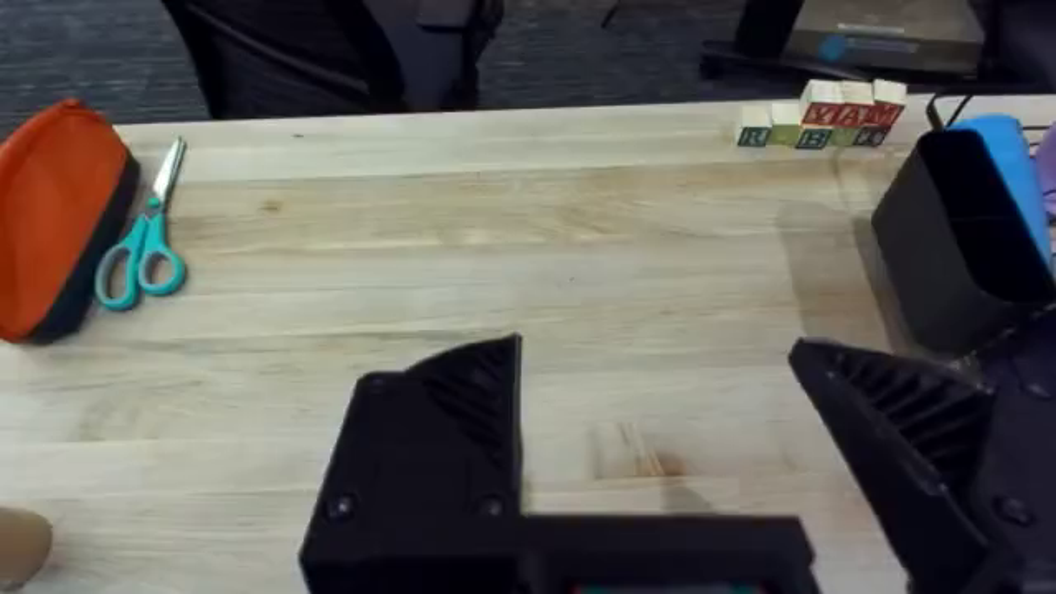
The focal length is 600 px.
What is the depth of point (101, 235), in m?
0.58
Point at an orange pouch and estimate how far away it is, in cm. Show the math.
Location: (68, 164)
Opposite edges: (69, 101), (69, 332)
Span in pixels = 332 - 101 = 231 px
Actual span ~ 22.4 cm
Distance = focal length * actual span / span in pixels = 600 * 22.4 / 231 = 58.2 cm
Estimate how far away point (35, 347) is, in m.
0.55
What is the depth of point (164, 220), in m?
0.61
